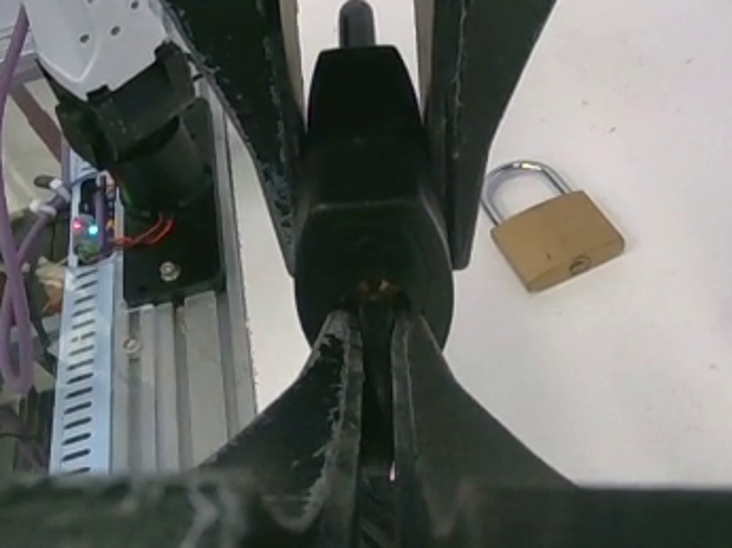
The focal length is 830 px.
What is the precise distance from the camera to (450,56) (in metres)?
0.134

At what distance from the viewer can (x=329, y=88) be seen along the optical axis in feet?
0.521

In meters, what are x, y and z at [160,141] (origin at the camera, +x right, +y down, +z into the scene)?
(-0.139, -0.090, 0.558)

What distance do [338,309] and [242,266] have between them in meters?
0.425

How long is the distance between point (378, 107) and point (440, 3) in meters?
0.028

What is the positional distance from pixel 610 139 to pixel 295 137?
45.9 centimetres

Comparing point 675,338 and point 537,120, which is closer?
point 675,338

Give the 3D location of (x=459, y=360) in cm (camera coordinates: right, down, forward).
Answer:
(5.5, 5.0, 48.4)

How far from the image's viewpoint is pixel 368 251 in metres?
0.143

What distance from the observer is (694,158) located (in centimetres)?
53.8

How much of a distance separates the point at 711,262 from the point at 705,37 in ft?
0.707

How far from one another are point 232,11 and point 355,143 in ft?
0.113

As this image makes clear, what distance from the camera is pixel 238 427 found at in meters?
0.489

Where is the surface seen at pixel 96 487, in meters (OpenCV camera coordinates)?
(-0.011, 0.009, 0.035)

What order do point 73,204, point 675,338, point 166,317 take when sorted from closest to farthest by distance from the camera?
point 675,338
point 166,317
point 73,204

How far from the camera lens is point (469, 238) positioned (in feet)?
0.564

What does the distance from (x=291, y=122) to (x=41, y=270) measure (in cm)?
53.5

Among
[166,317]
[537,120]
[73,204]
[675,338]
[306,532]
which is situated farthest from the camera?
[73,204]

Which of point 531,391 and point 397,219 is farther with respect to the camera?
point 531,391

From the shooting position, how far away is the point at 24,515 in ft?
0.112

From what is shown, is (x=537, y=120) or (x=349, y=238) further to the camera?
(x=537, y=120)

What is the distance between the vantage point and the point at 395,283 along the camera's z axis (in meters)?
0.149

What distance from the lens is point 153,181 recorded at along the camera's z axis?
22.69 inches
